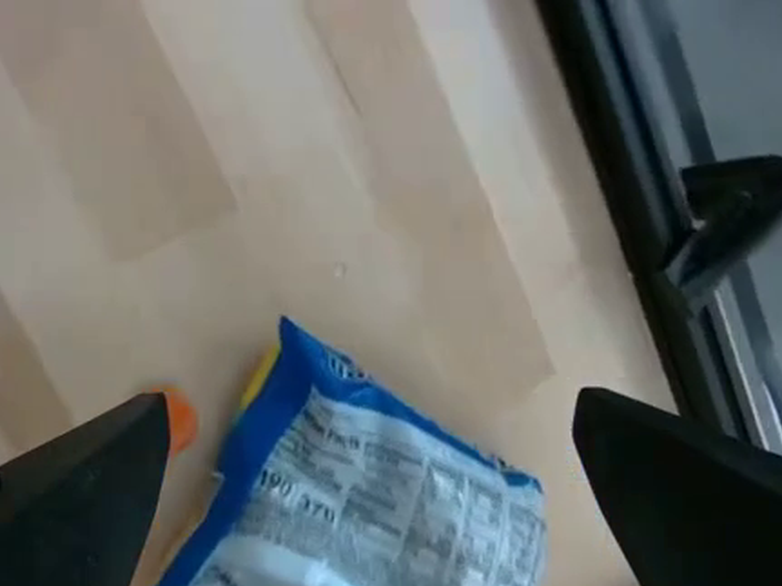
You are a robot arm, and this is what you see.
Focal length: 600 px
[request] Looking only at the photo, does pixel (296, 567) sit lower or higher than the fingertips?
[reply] lower
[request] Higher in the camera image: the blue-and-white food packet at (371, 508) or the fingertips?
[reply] the fingertips
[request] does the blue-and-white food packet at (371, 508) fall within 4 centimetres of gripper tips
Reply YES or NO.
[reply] NO
